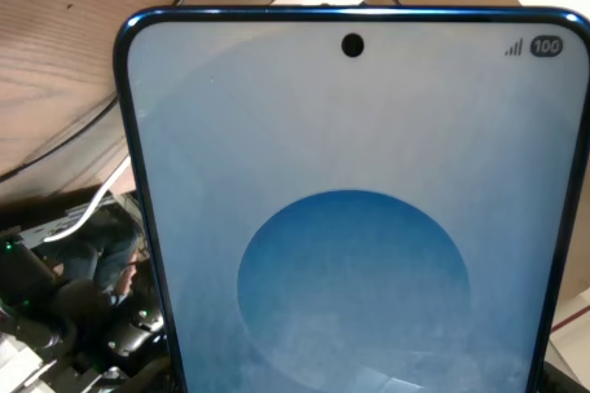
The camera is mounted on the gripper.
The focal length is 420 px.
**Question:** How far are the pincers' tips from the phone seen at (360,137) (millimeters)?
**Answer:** 56 mm

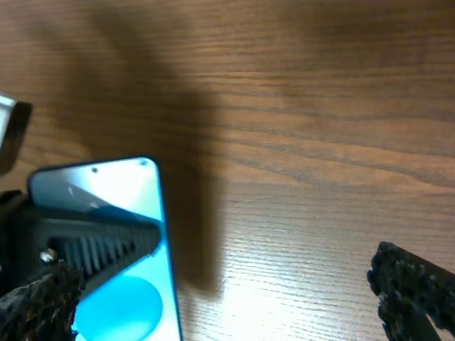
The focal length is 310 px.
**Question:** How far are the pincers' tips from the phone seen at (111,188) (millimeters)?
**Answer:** 109 mm

